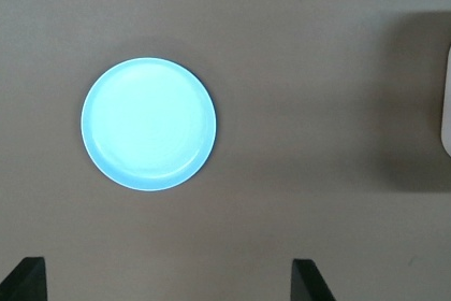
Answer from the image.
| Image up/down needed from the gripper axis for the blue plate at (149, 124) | up |
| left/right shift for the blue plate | left: 5.4 centimetres |
